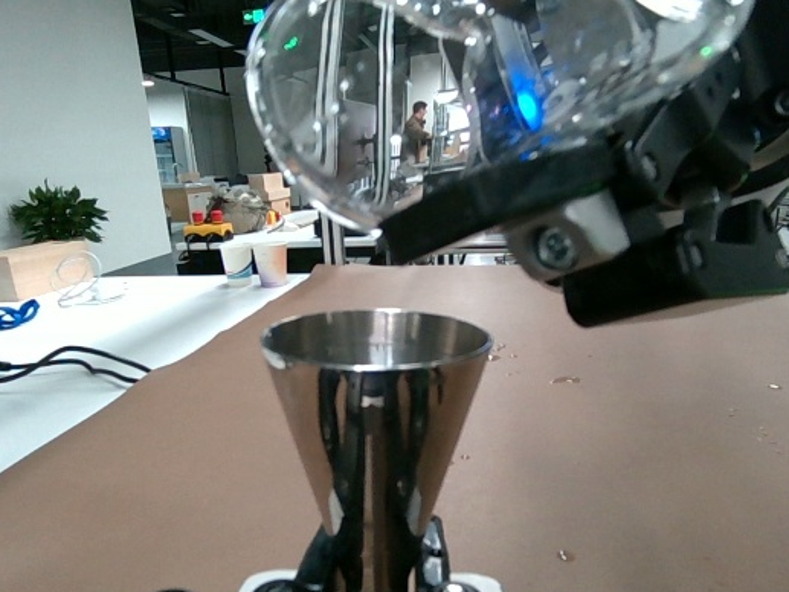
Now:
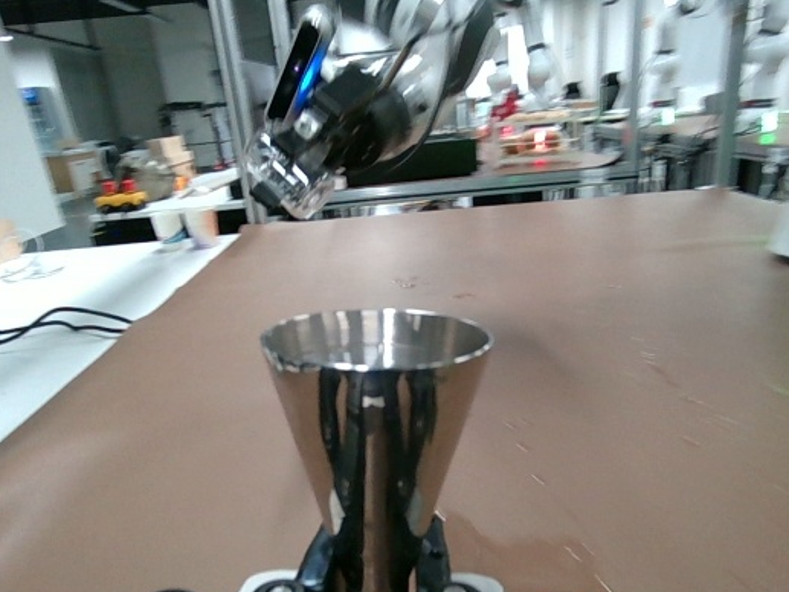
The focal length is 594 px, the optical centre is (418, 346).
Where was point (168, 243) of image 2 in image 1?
[234, 278]
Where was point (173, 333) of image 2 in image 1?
[189, 390]
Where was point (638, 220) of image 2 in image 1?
out of view
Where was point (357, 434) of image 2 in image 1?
on the gripper
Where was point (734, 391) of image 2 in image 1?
out of view
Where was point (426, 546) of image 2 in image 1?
on the gripper
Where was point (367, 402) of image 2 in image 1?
moved
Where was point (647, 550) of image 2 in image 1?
out of view
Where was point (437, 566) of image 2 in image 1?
on the gripper
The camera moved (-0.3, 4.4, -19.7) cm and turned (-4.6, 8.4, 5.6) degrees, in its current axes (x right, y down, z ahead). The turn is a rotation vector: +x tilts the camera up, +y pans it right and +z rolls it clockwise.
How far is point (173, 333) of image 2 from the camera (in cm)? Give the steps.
Same point in image 1: (189, 390)
Lens distortion: small
With the camera's turn undone = (189, 390) rotated by (4.6, -8.4, -5.6) degrees = (87, 372)
Shift in x = 87 - 173 = -86 px
Pixels from centre = 87 - 418 = -331 px
Depth = (focal length × move right - pixels from centre × move ahead) / shift = (594 × (-0.3) - (-331) × (-19.7)) / (-86) = (-178.2 - 6520.7) / (-86) = -6698.9 / (-86) = 77.9 cm
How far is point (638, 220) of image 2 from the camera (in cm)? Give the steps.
Same point in image 1: out of view, so can't triangulate
Estimated depth ≈ 120.1 cm
